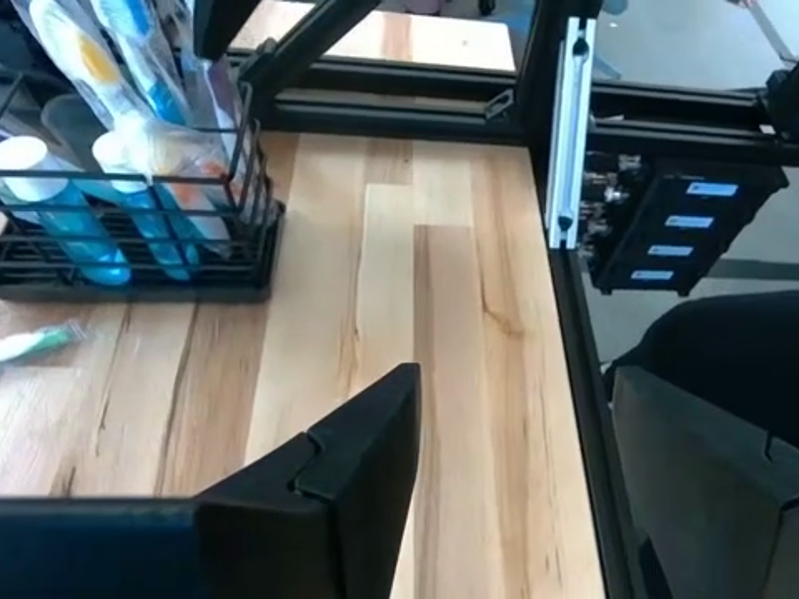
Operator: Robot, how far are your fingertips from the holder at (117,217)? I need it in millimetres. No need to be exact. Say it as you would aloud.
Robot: two hundred fifty-four millimetres
